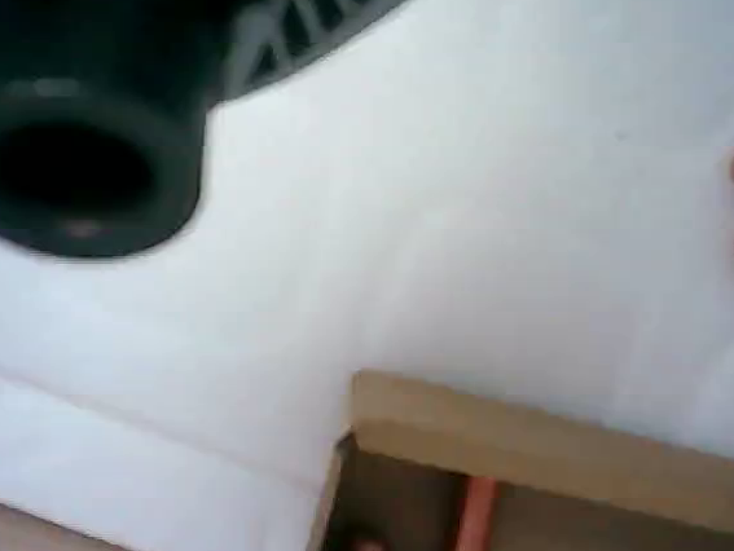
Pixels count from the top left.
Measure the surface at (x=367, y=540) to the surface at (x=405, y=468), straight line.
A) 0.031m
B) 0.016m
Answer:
A)
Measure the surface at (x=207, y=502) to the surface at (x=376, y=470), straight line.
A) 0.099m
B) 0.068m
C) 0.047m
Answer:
B)
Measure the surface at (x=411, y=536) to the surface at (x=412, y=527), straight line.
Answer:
0.004m
